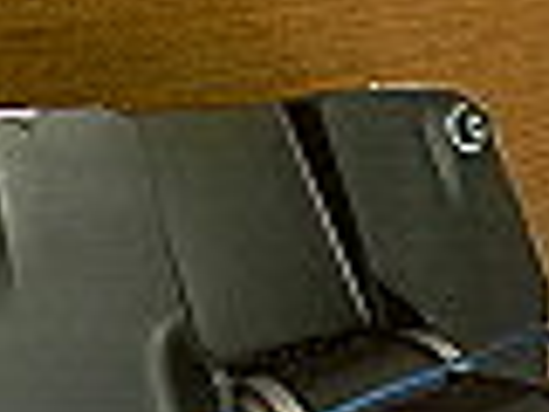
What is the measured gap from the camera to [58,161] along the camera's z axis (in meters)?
0.474

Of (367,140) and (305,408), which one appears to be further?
(367,140)

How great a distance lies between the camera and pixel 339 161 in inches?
23.89

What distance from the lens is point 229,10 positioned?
721mm

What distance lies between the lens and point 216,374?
0.439m

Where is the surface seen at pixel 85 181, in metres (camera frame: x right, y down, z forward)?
(-0.148, -0.019, 0.478)

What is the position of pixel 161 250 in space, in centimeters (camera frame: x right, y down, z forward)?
(-9.0, 3.5, 48.6)

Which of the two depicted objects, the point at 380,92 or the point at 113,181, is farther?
the point at 380,92

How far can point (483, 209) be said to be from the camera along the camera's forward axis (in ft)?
2.238

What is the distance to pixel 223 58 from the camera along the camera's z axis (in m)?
0.685

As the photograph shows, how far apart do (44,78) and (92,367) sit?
30.4 cm

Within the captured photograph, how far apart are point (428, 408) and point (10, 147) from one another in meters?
0.347

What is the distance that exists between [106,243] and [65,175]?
0.206 feet

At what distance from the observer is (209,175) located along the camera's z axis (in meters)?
0.583

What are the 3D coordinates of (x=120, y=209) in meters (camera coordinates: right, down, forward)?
(-0.122, 0.003, 0.483)

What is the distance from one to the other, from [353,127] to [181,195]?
189 mm

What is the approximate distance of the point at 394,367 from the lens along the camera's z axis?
0.458 meters

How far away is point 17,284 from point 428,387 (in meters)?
0.295

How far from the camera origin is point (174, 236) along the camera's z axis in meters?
0.537

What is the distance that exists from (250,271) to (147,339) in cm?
13.1

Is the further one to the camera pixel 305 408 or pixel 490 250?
pixel 490 250
